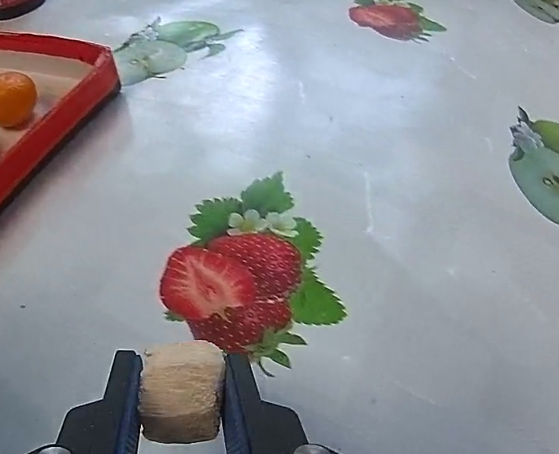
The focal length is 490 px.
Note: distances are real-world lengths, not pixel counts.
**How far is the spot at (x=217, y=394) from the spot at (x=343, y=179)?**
approx. 14.4 centimetres

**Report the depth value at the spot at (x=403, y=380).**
approx. 16.8 centimetres

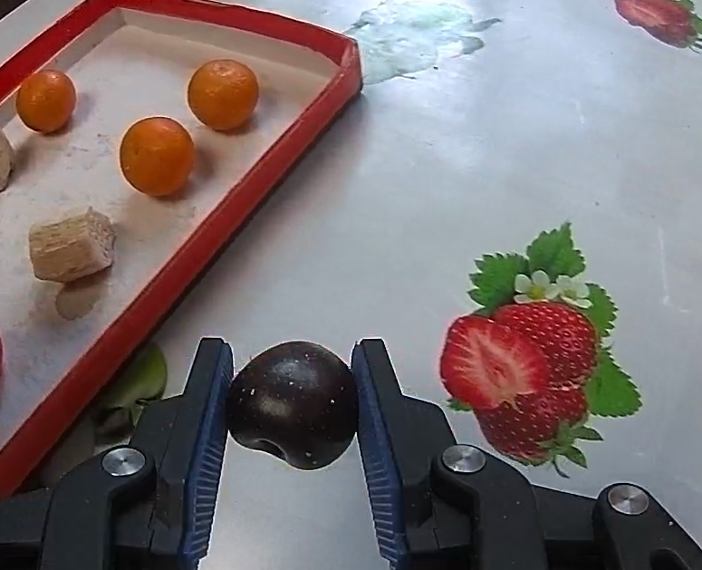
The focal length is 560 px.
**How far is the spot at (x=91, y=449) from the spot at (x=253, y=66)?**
approx. 21.0 centimetres

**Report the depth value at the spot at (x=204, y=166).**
approx. 24.7 centimetres

